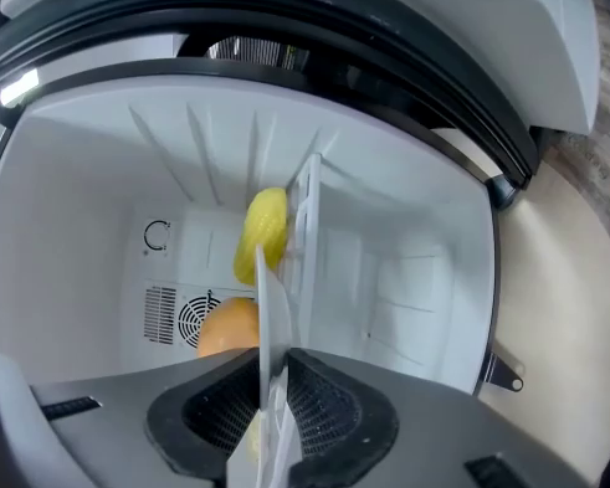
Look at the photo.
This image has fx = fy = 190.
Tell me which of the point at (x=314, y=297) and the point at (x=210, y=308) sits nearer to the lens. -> The point at (x=210, y=308).
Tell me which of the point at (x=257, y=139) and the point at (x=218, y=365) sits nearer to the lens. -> The point at (x=218, y=365).
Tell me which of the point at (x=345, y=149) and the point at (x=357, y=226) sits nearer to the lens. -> The point at (x=345, y=149).
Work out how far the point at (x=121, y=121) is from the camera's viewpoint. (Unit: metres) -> 0.073 m.
